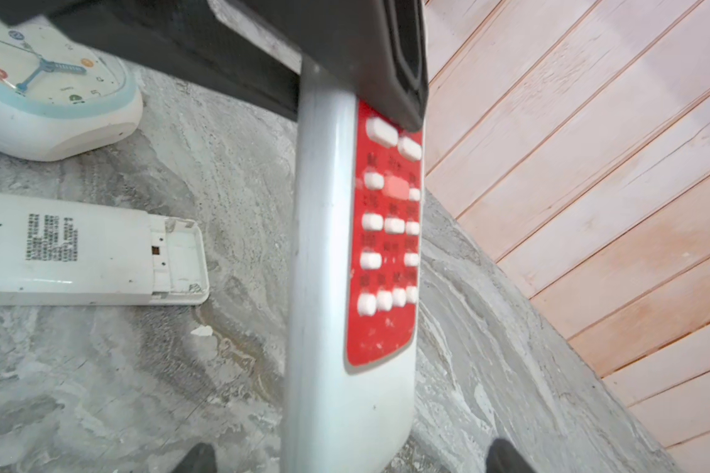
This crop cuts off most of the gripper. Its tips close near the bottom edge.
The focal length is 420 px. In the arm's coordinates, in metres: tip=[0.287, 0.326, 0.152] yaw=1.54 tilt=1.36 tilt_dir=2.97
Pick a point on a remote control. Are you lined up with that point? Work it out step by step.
Remote control: pixel (379, 258)
Going straight down, the gripper lands at: (344, 463)
Error right in the picture: about -0.006 m, ignoring height (the point only appears right of the landing spot because of the viewpoint)
Error up in the picture: about 0.035 m
Picture right, in the arm's axes = (cos(yaw), sin(yaw)) = (cos(1.54), sin(1.54)) = (0.031, 1.000)
Picture up, in the arm's axes = (-sin(yaw), cos(yaw)) = (-1.000, 0.031)
Move = error right * picture right + error up * picture up = -0.006 * (0.031, 1.000) + 0.035 * (-1.000, 0.031) = (-0.035, -0.005) m
Target = tip + move = (0.287, 0.326) + (-0.035, -0.005) = (0.252, 0.321) m
Distance to move = sqrt((-0.035)^2 + (-0.005)^2) = 0.035 m
Lined up (within 0.02 m)? 0.035 >= 0.02, so no
